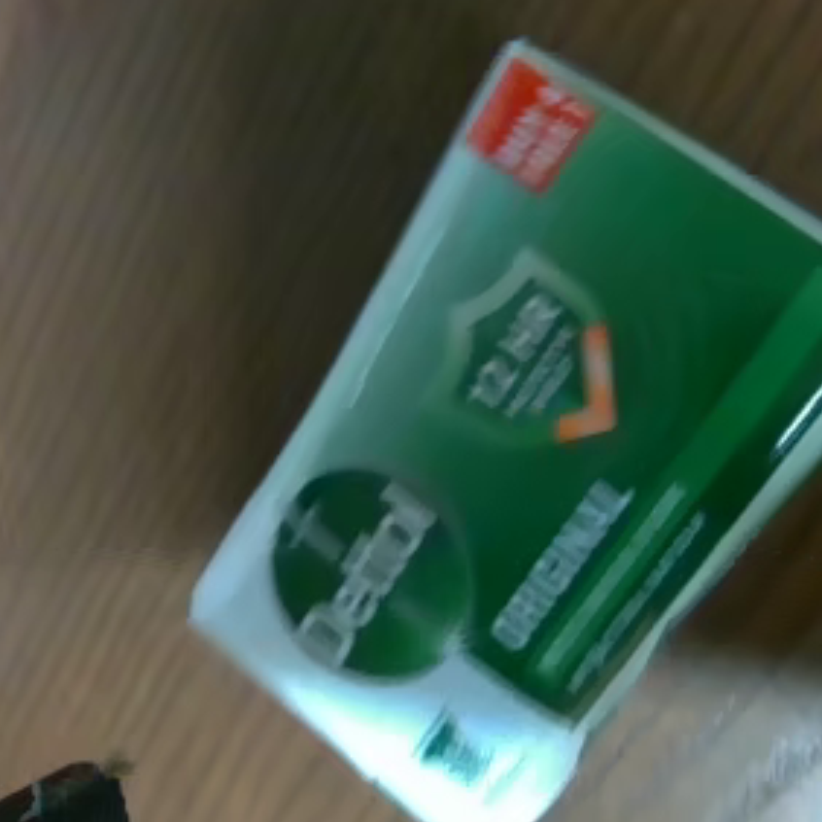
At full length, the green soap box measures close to 8.7 cm.
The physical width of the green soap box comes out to 5.3 cm.
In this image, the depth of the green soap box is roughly 10.7 cm.
